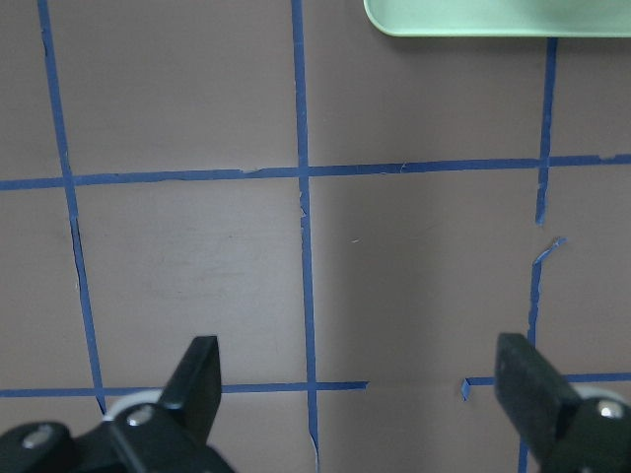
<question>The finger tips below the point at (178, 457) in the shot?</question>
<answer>no</answer>
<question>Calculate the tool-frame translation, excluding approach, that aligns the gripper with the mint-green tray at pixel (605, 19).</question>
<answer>right 243 millimeters, up 179 millimeters</answer>
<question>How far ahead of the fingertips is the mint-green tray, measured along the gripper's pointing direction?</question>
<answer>314 millimeters</answer>
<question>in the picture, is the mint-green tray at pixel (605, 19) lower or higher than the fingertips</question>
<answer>higher</answer>
